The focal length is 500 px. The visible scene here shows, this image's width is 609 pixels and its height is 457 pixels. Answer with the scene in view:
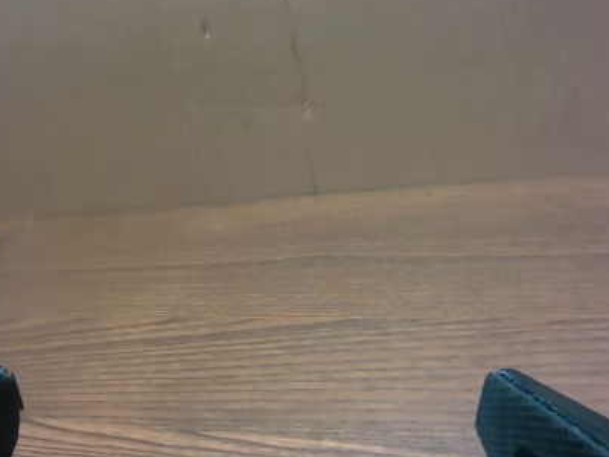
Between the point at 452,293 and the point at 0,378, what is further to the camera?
the point at 452,293

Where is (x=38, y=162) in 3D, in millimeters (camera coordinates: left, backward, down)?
(386, -676, -96)

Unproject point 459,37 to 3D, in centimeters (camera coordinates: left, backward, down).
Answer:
(-16.2, -53.5, -20.3)

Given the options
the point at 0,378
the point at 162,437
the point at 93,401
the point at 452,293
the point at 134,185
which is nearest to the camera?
the point at 0,378

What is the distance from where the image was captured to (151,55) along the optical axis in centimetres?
58.0

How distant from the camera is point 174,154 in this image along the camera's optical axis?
0.644m

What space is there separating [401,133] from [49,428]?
0.468m

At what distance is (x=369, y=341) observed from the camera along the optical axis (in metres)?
0.387

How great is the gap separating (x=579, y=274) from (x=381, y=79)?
283 millimetres

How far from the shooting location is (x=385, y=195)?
2.022 ft

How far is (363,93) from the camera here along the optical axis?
0.576m

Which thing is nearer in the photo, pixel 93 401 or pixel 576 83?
pixel 93 401

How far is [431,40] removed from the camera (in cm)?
54.0

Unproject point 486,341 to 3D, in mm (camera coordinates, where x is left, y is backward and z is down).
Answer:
(-129, -372, 81)

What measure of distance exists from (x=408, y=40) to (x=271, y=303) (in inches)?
12.63

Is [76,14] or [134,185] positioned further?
[134,185]

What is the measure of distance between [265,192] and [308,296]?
0.781 ft

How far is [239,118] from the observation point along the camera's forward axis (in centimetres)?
60.8

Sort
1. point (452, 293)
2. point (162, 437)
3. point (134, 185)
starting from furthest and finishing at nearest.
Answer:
point (134, 185)
point (452, 293)
point (162, 437)

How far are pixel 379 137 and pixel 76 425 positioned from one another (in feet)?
1.441

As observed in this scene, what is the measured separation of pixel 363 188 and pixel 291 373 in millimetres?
322

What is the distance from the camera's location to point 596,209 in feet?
1.694

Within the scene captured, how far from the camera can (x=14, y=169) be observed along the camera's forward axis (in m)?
0.687
